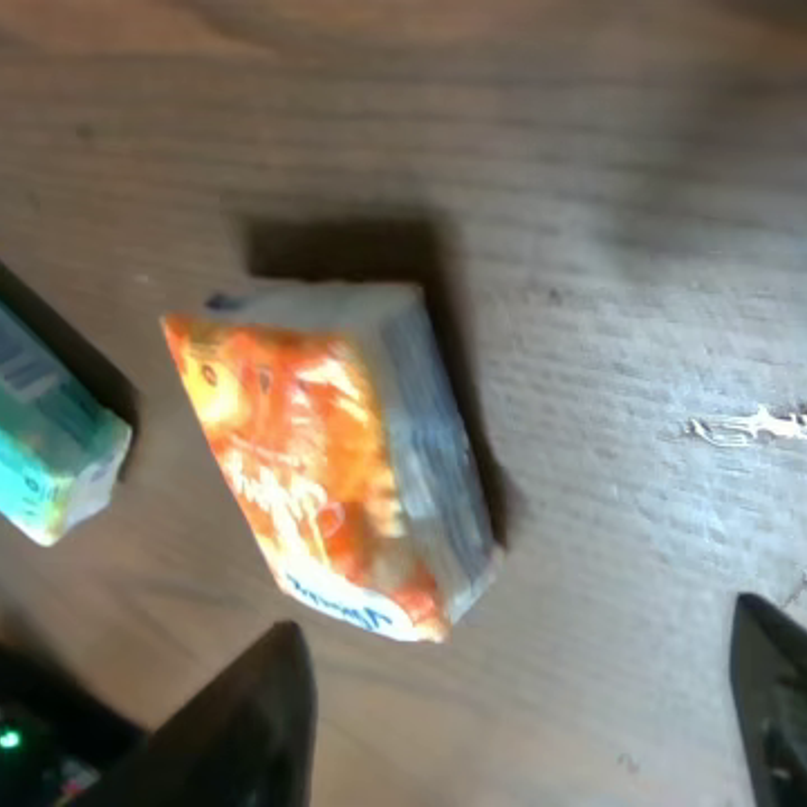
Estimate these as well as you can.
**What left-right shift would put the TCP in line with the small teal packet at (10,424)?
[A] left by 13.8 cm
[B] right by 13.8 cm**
A

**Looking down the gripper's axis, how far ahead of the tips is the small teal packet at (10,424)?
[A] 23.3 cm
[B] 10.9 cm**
B

